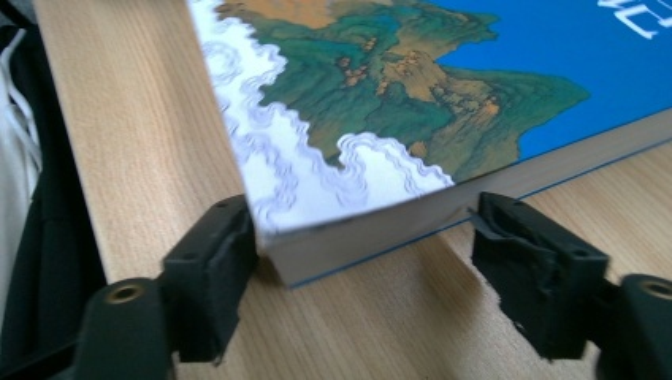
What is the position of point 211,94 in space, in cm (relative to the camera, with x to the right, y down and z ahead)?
(-5.0, -3.9, 13.8)

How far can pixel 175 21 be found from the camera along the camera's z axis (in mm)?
160

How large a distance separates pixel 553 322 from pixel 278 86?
3.20 inches

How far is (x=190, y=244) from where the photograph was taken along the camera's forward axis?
6.6 centimetres

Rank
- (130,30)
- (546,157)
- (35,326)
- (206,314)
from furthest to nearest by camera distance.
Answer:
(130,30), (35,326), (546,157), (206,314)

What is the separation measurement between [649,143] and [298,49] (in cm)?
13.0

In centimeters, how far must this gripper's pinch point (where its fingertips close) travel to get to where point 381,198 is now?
3.9

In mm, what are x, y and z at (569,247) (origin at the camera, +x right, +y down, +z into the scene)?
(44, 11, 63)

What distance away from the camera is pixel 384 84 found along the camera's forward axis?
9.1cm

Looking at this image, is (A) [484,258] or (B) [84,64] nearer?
(A) [484,258]

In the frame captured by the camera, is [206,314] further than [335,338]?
No

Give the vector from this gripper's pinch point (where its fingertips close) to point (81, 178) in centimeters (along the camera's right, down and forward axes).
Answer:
(-9.6, -1.1, 0.5)

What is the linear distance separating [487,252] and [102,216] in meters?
0.115

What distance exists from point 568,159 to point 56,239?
19.6 centimetres

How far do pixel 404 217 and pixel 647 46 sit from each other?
100 millimetres

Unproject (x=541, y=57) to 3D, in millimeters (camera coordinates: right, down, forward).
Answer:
(58, -37, 97)

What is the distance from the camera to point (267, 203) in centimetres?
7.3

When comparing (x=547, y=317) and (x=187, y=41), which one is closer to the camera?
(x=547, y=317)

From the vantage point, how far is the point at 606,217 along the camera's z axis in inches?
4.61

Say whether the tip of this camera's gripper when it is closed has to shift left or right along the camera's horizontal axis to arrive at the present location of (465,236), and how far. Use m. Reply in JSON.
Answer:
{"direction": "right", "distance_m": 0.033}

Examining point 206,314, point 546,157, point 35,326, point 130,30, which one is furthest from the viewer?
point 130,30

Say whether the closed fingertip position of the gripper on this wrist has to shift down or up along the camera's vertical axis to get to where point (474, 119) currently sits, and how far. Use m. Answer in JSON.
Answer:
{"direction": "up", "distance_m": 0.024}

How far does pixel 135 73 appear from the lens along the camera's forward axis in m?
0.143

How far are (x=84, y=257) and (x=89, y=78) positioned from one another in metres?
0.076

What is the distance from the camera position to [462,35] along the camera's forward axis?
10.1cm

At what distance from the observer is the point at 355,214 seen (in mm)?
72

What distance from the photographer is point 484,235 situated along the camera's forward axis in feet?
0.265
